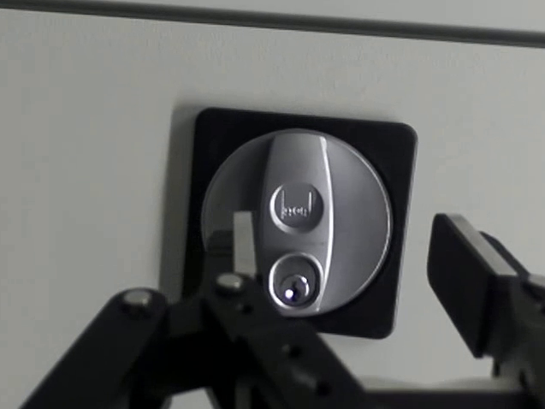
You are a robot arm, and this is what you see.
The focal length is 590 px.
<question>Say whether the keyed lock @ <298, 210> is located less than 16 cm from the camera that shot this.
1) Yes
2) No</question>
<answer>2) No</answer>
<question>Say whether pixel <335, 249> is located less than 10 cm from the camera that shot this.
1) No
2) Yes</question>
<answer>1) No</answer>
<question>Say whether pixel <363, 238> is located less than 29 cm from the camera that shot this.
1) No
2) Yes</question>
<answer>2) Yes</answer>
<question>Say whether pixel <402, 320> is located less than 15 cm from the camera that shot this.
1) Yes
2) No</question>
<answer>2) No</answer>
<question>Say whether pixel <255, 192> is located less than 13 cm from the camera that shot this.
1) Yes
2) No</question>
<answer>2) No</answer>
